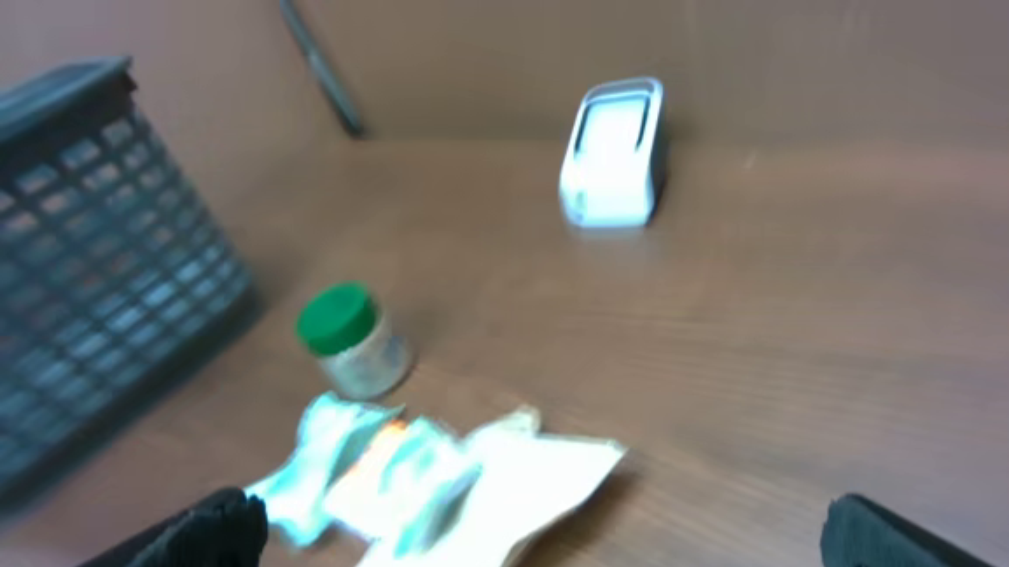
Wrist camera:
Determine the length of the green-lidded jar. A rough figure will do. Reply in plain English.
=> The actual length of the green-lidded jar is close to 10 centimeters.
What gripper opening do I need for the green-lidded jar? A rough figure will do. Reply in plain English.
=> A grasp on the green-lidded jar requires a jaw opening of about 6 centimeters.
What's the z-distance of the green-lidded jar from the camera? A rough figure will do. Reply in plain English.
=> The distance between the lens and the green-lidded jar is 44 centimeters.
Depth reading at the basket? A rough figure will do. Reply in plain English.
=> The basket sits 53 centimeters from the camera.
